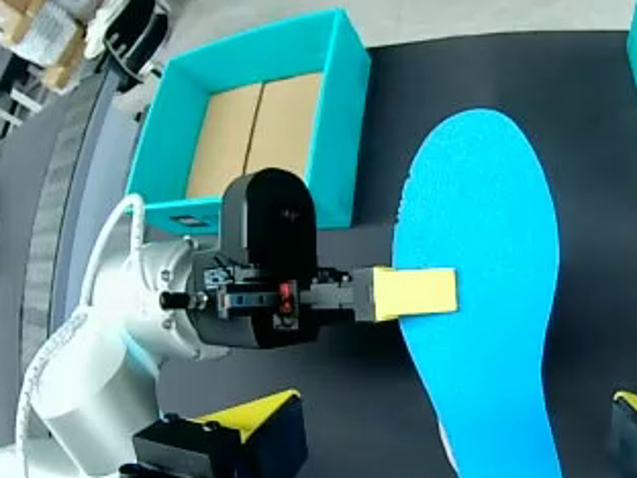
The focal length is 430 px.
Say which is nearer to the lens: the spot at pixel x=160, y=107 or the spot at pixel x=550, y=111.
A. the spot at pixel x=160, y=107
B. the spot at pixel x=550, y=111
B
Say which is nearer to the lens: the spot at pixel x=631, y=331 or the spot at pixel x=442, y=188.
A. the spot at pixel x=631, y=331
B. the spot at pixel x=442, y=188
B
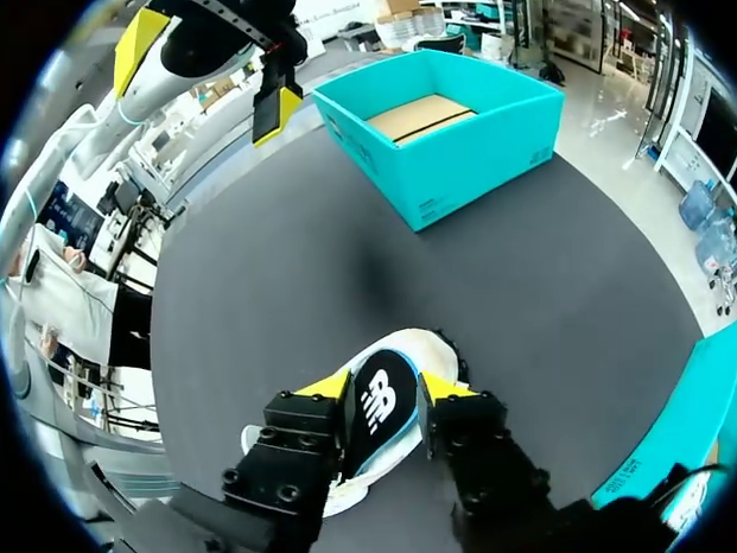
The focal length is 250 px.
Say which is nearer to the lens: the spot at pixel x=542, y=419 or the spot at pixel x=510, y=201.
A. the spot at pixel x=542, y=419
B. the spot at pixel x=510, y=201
A
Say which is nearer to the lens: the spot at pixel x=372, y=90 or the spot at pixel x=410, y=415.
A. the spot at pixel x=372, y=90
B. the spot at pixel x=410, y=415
B
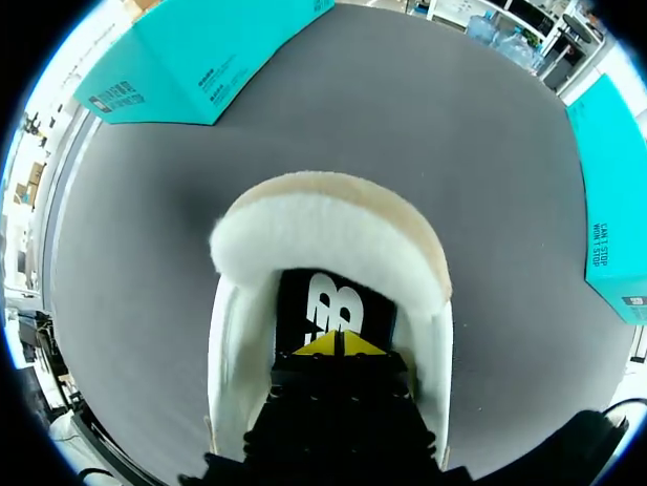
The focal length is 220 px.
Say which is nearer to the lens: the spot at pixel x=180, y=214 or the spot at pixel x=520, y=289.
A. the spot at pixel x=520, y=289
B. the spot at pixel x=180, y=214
A
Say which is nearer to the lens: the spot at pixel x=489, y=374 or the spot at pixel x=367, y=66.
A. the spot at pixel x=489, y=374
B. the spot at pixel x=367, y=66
A
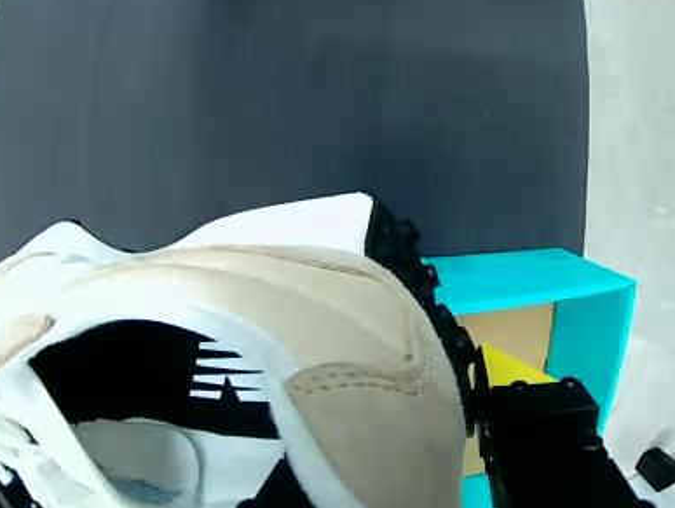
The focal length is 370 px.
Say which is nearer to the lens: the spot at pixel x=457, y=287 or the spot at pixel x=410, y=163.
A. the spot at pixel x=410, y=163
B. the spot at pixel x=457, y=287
B
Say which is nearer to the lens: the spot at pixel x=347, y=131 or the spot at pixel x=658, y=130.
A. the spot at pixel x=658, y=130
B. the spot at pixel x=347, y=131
B
